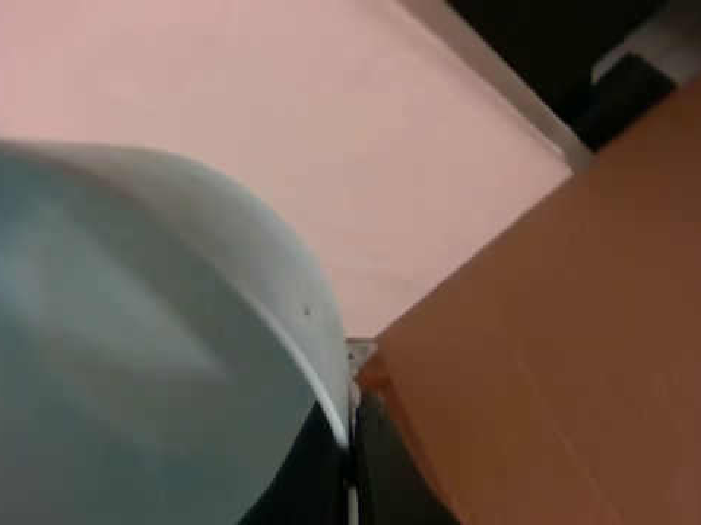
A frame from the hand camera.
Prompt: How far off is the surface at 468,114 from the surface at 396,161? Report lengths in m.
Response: Somewhere around 0.073 meters.

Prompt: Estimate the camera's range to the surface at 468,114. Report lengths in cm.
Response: 40.8 centimeters or so.

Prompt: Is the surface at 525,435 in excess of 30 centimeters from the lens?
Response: yes

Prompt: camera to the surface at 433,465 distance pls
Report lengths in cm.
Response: It's roughly 60.4 centimeters from the lens.

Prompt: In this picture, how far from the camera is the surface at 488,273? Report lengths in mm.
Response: I'd say 595 millimeters.

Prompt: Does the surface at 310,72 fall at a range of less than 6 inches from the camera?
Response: no

